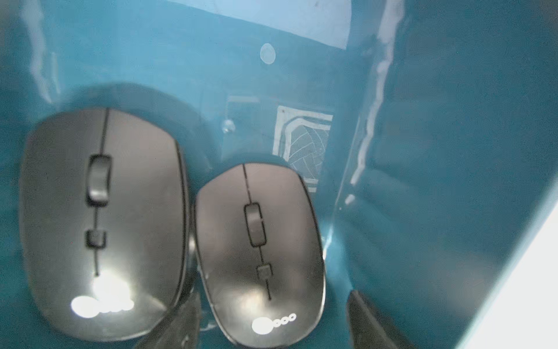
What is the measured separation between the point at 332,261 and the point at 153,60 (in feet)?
0.418

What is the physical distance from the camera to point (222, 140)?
0.290ft

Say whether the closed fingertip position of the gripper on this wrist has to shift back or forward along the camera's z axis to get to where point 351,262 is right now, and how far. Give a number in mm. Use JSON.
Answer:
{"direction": "forward", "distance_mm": 18}

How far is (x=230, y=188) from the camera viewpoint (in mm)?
85

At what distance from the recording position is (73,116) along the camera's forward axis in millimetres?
69

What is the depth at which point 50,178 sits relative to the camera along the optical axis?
6.7 cm

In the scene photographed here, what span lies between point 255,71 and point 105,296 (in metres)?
0.101

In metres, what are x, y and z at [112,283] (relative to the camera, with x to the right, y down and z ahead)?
(-0.061, 0.035, 0.074)

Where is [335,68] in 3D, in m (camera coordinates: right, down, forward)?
(0.027, -0.047, 0.087)

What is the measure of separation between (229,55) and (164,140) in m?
0.041

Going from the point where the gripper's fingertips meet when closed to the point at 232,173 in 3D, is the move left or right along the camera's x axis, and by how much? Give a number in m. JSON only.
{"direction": "left", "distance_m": 0.020}

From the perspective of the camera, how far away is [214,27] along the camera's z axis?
7.5 cm

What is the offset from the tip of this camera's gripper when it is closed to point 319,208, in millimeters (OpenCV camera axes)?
(24, -38, 12)

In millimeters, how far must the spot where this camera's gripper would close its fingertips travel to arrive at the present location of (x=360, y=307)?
38

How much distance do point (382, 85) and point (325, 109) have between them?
2.7 centimetres

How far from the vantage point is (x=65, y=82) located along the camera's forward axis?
0.232ft

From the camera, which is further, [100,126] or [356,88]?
[356,88]

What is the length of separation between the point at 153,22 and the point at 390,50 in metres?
0.096

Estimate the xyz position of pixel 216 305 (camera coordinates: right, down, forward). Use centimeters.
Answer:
(-2.6, 5.0, 8.6)

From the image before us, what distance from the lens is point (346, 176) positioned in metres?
0.104

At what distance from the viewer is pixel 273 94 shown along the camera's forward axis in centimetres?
8.6

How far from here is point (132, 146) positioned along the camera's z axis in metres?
0.072

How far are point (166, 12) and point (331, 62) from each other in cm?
6.6

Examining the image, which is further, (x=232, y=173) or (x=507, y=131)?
(x=232, y=173)
